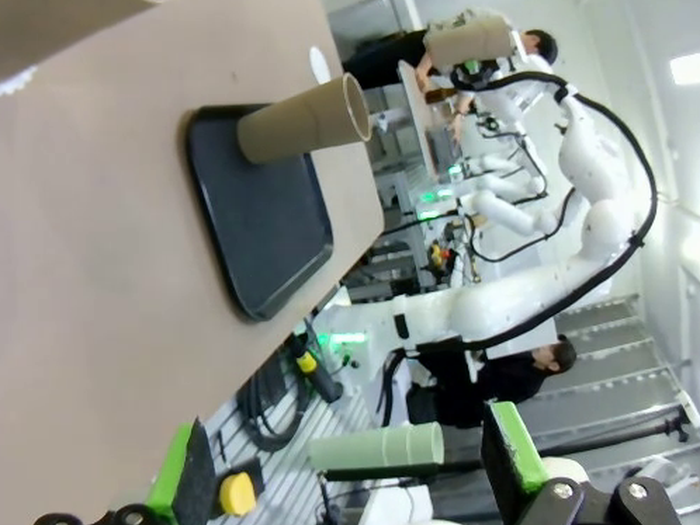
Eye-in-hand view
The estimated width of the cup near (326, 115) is 72 mm.
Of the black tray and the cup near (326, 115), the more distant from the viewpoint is the black tray.
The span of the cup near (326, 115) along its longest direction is 171 mm.
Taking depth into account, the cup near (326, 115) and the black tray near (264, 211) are 163 mm apart.
